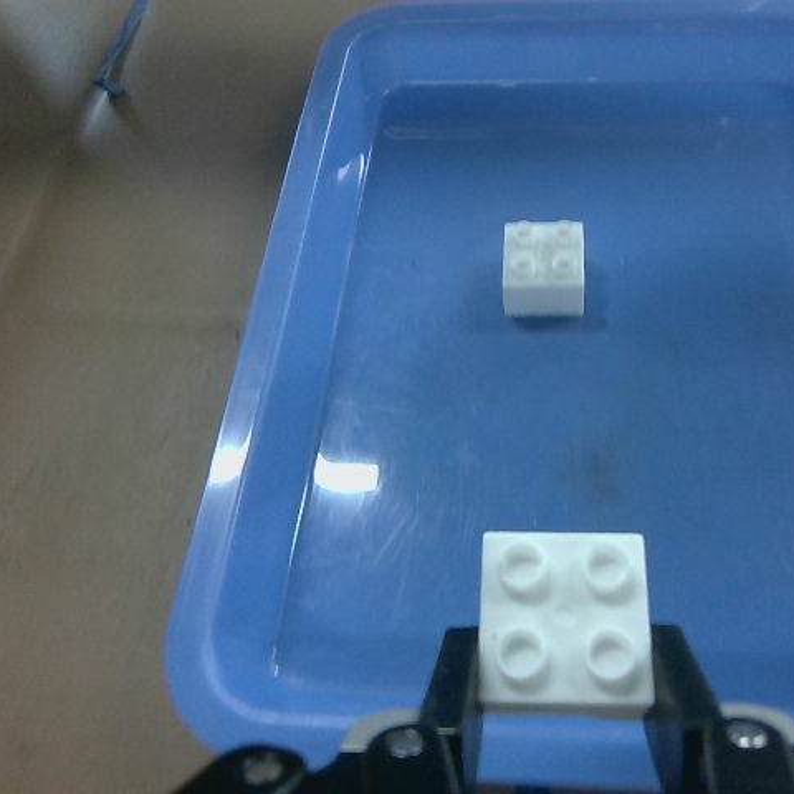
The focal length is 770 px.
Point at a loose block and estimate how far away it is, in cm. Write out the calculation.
Pixel: (545, 267)
Opposite edges: (544, 222), (544, 316)
Apparent size = 316 - 222 = 94 px
Actual size ~ 3.9 cm
Distance = focal length * actual size / apparent size = 770 * 3.9 / 94 = 31.9 cm
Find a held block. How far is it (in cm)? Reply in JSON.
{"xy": [566, 617], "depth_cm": 14.5}
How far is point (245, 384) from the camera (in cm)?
26.9
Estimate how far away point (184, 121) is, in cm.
38.8
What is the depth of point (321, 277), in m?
0.318
